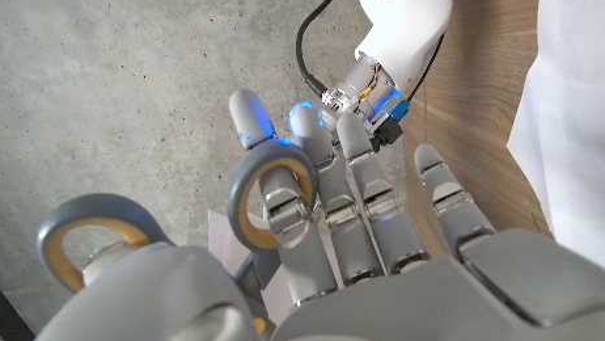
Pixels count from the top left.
[INFO] sensor-to-pixel [11, 248] distance: 1103 mm
[INFO] pixel [92, 28] observed depth: 865 mm
[INFO] depth order pixel [118, 12] vs pixel [567, 200] - farther: pixel [118, 12]
[INFO] pixel [97, 101] depth: 922 mm
[INFO] pixel [118, 12]–pixel [561, 84] distance: 972 mm
